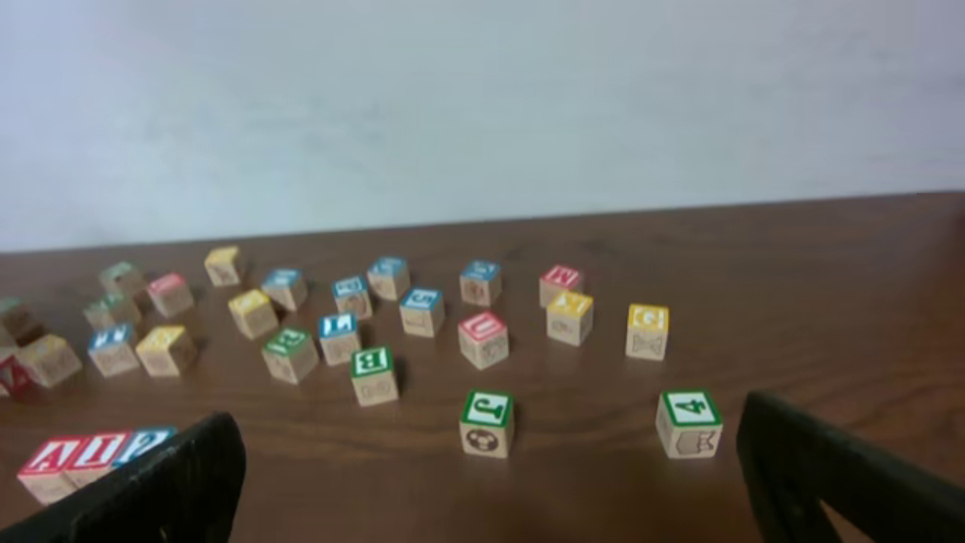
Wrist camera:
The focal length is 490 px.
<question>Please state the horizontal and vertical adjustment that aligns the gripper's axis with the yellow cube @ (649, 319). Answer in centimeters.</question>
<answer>right by 13.3 cm / down by 12.4 cm</answer>
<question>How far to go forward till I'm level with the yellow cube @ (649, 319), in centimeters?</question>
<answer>~26.3 cm</answer>
